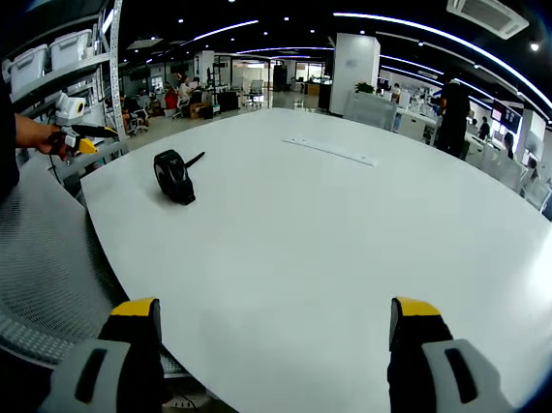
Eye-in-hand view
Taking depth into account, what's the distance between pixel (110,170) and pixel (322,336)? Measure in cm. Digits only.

67.9

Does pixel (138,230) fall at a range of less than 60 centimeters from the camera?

Yes.

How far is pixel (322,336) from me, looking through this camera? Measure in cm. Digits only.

17.2

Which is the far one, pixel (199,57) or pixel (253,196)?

pixel (199,57)

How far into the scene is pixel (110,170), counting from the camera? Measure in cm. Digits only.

47.5

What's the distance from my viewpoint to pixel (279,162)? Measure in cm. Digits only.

50.0

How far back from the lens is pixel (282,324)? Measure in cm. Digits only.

18.4

